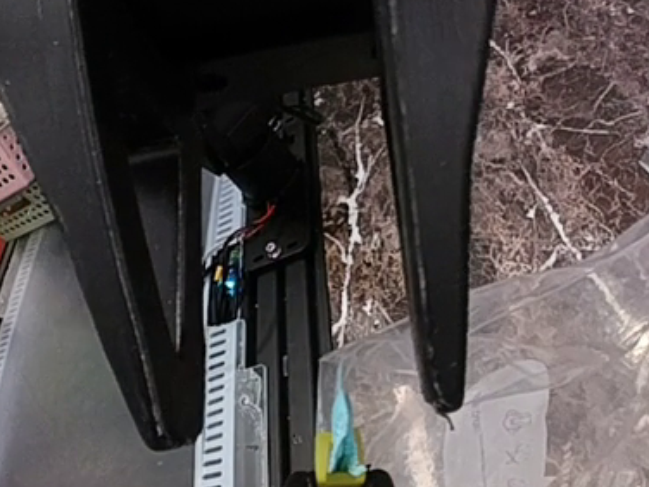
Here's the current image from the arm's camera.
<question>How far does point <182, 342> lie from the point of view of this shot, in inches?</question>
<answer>roughly 3.7 inches</answer>
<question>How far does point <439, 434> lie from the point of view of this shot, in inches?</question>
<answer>roughly 13.7 inches</answer>
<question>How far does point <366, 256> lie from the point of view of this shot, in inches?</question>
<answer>roughly 19.0 inches</answer>
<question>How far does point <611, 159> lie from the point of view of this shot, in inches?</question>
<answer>roughly 16.1 inches</answer>
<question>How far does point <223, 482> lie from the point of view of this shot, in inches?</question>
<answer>roughly 16.5 inches</answer>
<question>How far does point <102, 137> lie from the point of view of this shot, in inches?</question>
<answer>roughly 3.0 inches</answer>
